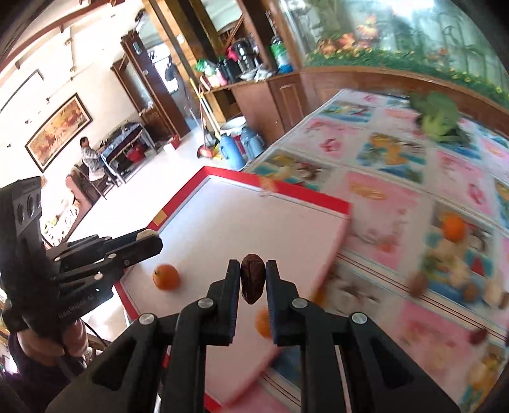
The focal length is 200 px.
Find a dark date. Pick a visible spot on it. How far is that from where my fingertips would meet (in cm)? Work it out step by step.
Where the fingertips would meet: pixel (254, 268), depth ≈ 12.9 cm
Dark date: pixel (252, 277), depth ≈ 11.1 cm
Forward = object depth − fingertip depth = 11.1 − 12.9 = -1.8 cm
Right of the fingertips ≈ -0.1 cm
Down from the fingertips ≈ 0.1 cm
Total distance = √(forward² + right² + down²) = √((-1.8)² + (-0.1)² + 0.1²) = 1.8 cm
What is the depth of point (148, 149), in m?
3.423
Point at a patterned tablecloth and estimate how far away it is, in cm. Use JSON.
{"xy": [381, 197], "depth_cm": 21.9}
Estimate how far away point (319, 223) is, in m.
0.223
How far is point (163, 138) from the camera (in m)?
3.512
